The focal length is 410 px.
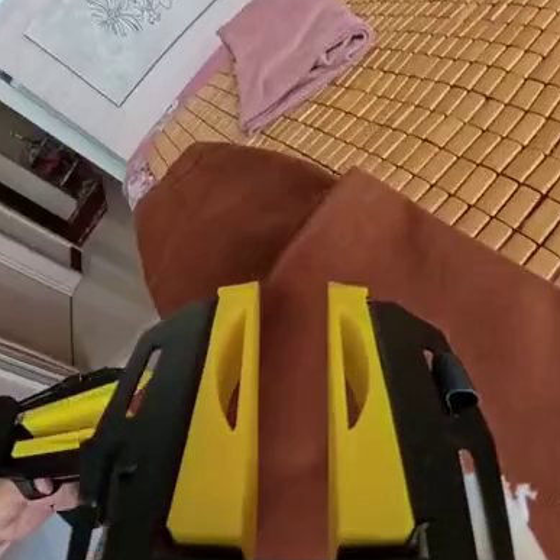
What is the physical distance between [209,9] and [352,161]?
802mm

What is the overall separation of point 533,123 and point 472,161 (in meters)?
0.062

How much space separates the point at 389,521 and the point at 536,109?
35.6 centimetres

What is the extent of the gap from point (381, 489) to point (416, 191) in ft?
1.007

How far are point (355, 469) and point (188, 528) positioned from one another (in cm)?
3.1

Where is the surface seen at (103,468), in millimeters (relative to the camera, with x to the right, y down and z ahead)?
(-33, 35, 67)

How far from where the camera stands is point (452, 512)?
58 millimetres

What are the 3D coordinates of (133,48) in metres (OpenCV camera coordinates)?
(-0.368, -0.577, 0.893)

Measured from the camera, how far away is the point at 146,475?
6.6 centimetres

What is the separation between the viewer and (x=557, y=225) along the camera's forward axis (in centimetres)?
23.8

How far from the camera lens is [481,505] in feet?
0.198

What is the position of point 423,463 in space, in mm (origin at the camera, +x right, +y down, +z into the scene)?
(26, 33, 67)

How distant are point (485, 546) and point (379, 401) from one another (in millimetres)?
35

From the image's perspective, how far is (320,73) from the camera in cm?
52.9

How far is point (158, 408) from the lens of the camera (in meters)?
0.079

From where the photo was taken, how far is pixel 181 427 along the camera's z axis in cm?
7.5

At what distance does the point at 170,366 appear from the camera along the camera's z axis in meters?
0.089

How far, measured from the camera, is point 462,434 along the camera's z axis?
72mm
